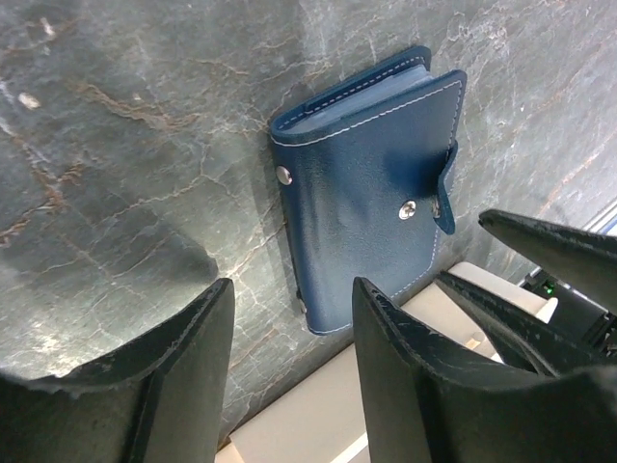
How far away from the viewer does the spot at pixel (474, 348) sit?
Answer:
9.2 inches
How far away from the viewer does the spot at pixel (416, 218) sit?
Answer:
7.2 inches
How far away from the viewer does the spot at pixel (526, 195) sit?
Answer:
12.1 inches
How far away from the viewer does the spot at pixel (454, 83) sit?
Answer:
5.8 inches
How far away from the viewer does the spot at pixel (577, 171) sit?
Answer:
14.0 inches
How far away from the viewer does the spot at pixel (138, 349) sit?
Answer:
3.2 inches
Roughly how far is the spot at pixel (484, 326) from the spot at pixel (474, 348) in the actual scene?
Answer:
3.4 inches
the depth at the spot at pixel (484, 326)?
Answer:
6.2 inches
